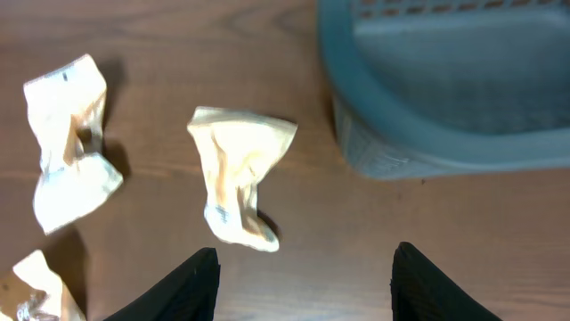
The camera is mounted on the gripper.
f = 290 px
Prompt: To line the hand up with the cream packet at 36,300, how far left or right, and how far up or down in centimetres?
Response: The move is 30.7 cm left and 23.6 cm down.

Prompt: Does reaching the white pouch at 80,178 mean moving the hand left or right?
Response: The answer is left.

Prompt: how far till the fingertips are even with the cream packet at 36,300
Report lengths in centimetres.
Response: It's 17.0 cm.

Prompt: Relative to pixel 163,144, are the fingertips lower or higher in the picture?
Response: In the picture, the fingertips appear lower than pixel 163,144.

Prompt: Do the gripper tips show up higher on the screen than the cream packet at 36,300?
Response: Yes.

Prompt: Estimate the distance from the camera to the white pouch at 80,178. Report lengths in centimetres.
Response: Roughly 35.6 cm.

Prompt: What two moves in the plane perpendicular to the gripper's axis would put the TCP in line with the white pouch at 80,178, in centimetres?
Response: The alignment correction needed for the white pouch at 80,178 in the gripper's frame is 25.6 cm left and 10.4 cm down.

